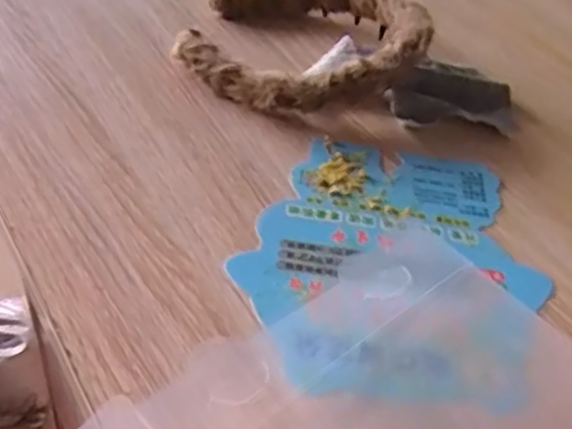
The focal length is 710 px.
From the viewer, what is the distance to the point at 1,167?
37.5 centimetres

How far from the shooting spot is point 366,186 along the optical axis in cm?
40.4

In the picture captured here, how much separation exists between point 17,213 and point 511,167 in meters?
0.287

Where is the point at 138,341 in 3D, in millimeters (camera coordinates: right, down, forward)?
(-65, 56, 309)

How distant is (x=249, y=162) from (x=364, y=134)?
0.085 metres

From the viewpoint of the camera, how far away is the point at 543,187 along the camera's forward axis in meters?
0.425

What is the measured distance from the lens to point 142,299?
0.326 metres

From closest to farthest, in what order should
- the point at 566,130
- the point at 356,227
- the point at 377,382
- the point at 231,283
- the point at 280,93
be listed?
the point at 377,382 < the point at 231,283 < the point at 356,227 < the point at 280,93 < the point at 566,130

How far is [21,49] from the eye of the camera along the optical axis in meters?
0.465

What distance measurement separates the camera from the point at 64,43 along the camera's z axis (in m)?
0.475

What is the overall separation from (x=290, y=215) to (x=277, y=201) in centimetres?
1.2

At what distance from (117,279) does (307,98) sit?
166 millimetres

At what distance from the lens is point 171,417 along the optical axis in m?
0.261

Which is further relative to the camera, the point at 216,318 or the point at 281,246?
the point at 281,246

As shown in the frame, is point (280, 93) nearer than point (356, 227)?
No

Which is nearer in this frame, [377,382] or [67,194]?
[377,382]

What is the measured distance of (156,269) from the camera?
341 mm

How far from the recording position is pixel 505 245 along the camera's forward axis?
15.24 inches

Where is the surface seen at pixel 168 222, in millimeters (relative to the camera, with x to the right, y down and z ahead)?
(-61, 4, 366)

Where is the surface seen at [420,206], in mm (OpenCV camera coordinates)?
(76, -5, 399)

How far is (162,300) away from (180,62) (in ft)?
0.630

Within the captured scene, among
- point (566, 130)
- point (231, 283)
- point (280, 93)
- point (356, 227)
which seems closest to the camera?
point (231, 283)

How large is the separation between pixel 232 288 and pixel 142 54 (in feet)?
0.706
